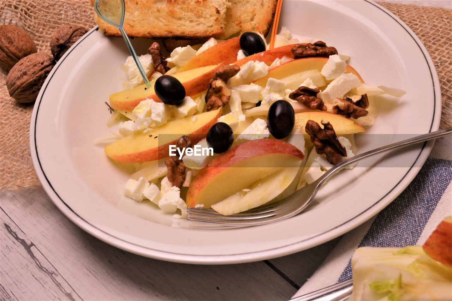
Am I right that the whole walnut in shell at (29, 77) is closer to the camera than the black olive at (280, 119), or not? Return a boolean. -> False
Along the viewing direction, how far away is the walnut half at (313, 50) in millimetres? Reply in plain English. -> It's about 371 millimeters away.
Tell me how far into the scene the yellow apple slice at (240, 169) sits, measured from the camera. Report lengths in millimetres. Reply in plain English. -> I'd estimate 315 millimeters.
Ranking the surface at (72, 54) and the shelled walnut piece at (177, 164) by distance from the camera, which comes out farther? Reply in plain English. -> The more distant is the surface at (72, 54).
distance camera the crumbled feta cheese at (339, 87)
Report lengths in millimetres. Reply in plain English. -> Depth: 351 millimeters.
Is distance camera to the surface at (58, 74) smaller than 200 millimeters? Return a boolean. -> False
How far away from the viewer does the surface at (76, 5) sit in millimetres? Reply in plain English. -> It's roughly 472 millimeters from the lens.
